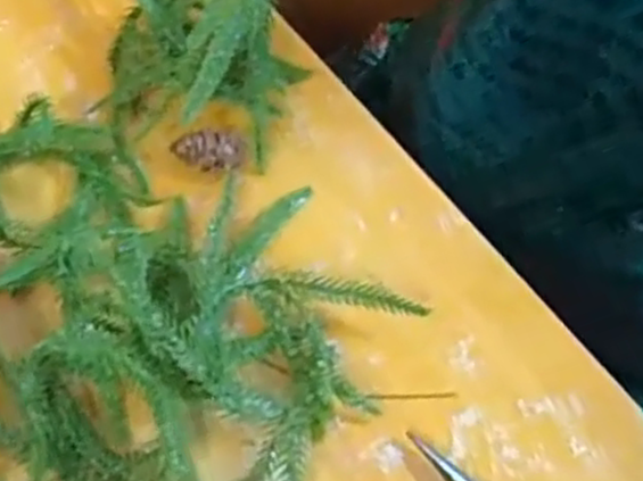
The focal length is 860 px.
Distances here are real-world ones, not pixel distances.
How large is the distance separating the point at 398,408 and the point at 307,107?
15.8 centimetres

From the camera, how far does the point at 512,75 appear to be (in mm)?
545

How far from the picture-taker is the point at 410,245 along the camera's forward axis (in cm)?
39.7

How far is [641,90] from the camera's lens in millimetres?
499

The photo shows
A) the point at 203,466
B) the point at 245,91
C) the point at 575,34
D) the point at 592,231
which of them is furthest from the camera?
the point at 592,231

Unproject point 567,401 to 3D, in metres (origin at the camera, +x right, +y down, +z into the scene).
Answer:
(0.101, 0.066, 0.370)

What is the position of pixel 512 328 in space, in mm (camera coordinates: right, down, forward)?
(82, 37, 383)

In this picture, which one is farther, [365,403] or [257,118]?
[257,118]

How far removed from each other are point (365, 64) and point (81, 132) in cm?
48.2

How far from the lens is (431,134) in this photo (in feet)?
2.02

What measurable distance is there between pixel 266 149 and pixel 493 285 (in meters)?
0.12

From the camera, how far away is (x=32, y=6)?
0.46 metres

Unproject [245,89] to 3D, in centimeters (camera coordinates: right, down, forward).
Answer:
(-3.6, -7.1, 39.8)

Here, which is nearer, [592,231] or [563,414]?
[563,414]

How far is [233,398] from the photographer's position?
0.34 metres

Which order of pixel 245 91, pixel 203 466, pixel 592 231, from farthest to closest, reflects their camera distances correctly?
pixel 592 231 → pixel 245 91 → pixel 203 466

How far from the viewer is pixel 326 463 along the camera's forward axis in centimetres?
35.3

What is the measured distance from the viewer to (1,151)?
14.65 inches

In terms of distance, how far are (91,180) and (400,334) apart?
0.521 feet

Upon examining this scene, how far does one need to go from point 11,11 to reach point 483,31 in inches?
10.99

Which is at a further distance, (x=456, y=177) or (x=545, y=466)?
(x=456, y=177)

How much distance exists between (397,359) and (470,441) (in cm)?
4.4

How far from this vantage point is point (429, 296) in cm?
39.2
